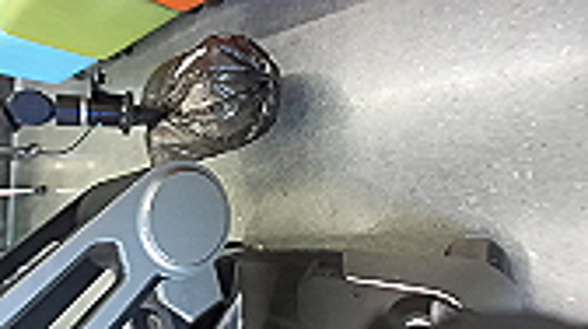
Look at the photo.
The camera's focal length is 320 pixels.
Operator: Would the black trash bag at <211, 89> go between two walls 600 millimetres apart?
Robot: Yes
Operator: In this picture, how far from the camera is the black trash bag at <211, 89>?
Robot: 637 millimetres
